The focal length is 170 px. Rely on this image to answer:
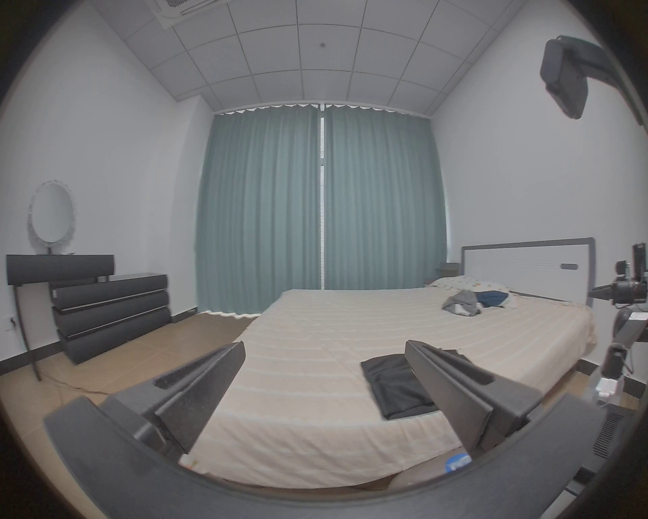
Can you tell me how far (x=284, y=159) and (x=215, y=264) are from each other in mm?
1559

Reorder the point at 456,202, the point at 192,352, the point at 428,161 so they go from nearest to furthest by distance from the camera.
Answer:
the point at 192,352 < the point at 456,202 < the point at 428,161

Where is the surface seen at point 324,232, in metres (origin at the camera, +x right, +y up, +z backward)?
(0.013, 0.309, -1.998)

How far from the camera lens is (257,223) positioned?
197.9 cm

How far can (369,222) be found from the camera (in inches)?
79.08

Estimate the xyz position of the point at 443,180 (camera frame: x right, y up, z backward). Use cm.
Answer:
(169.3, 110.4, -203.0)

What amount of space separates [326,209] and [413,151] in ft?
4.956

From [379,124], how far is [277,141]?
1431mm

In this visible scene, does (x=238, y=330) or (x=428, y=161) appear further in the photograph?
(x=428, y=161)

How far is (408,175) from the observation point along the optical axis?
79.48 inches

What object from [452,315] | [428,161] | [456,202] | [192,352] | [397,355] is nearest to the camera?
[397,355]

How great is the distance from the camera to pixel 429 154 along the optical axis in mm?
2026

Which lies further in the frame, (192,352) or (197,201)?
(197,201)

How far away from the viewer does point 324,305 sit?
45.26 inches

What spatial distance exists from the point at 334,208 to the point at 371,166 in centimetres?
76.3

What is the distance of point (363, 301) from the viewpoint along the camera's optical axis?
1265 mm

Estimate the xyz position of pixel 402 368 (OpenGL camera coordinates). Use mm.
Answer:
(214, -295, -402)

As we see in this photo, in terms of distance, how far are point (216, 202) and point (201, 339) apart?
162.1 centimetres

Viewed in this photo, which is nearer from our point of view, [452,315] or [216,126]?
[452,315]

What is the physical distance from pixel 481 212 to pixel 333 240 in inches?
66.42

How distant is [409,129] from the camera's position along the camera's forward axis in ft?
6.637

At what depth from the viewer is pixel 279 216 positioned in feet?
6.489

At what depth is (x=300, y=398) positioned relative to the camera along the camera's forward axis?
33.1 centimetres
